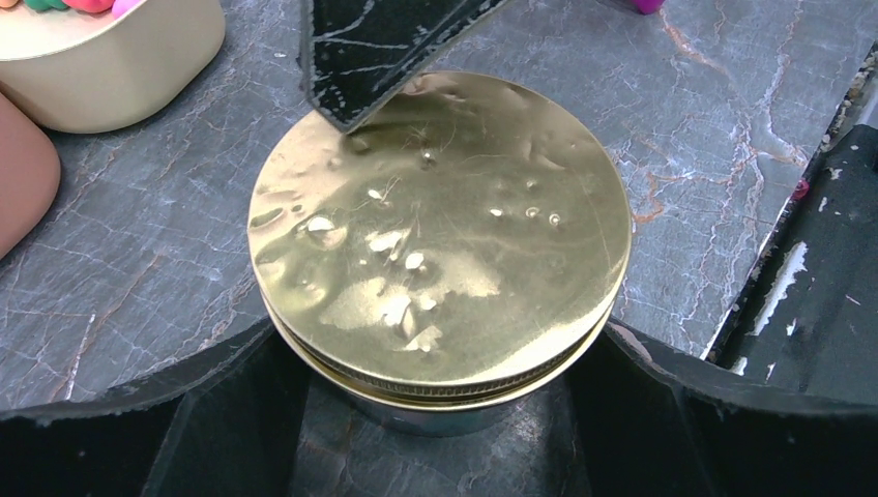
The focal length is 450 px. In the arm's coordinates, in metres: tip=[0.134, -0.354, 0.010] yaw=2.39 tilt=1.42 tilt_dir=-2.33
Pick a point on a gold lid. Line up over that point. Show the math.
Gold lid: pixel (440, 223)
Spot straight below the gripper: (440, 305)
Gap right in the picture ≈ 0.001 m
Gap up in the picture ≈ -0.010 m (measured in the arm's xy plane; from this camera angle, the point appears above the landing spot)
Picture right, in the arm's axes = (cos(yaw), sin(yaw)) = (cos(2.39), sin(2.39)) = (-0.731, 0.683)
Picture up, in the arm's axes = (-sin(yaw), cos(yaw)) = (-0.683, -0.731)
Move = gap right × picture right + gap up × picture up = 0.001 × (-0.731, 0.683) + (-0.010) × (-0.683, -0.731) = (0.006, 0.008) m
New position = tip + move = (0.134, -0.354) + (0.006, 0.008) = (0.140, -0.346) m
Distance to move = √(0.006² + 0.008²) = 0.010 m
Lined up before moving (within 0.02 m)? 0.010 < 0.02, so yes
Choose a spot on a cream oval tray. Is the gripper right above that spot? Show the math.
Cream oval tray: pixel (95, 69)
Spot straight below the gripper: (440, 305)
Gap right in the picture ≈ -0.127 m
Gap up in the picture ≈ 0.081 m
Picture right, in the arm's axes = (cos(yaw), sin(yaw)) = (cos(2.39), sin(2.39)) = (-0.731, 0.683)
Picture up, in the arm's axes = (-sin(yaw), cos(yaw)) = (-0.683, -0.731)
Move = gap right × picture right + gap up × picture up = -0.127 × (-0.731, 0.683) + 0.081 × (-0.683, -0.731) = (0.038, -0.146) m
New position = tip + move = (0.134, -0.354) + (0.038, -0.146) = (0.172, -0.500) m
Distance to move = √(0.038² + (-0.146)²) = 0.151 m
Lined up (within 0.02 m)? 0.151 ≥ 0.02, so no
